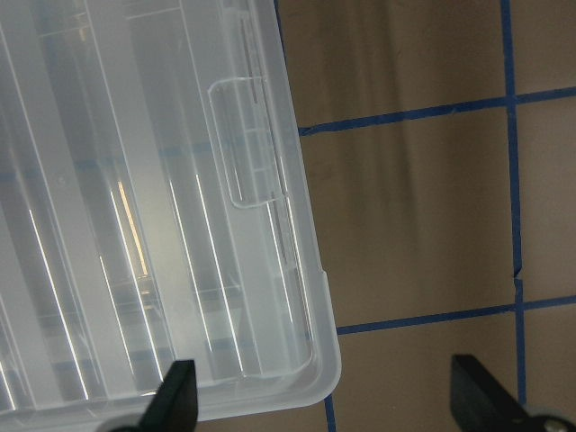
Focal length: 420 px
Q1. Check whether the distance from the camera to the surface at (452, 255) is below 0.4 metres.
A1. no

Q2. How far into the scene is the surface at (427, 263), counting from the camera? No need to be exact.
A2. It's 0.48 metres away.

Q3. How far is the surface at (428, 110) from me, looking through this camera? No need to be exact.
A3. About 0.45 metres from the camera.

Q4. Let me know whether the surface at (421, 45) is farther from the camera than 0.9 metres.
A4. no

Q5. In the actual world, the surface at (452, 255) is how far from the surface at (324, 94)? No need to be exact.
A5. roughly 0.23 metres

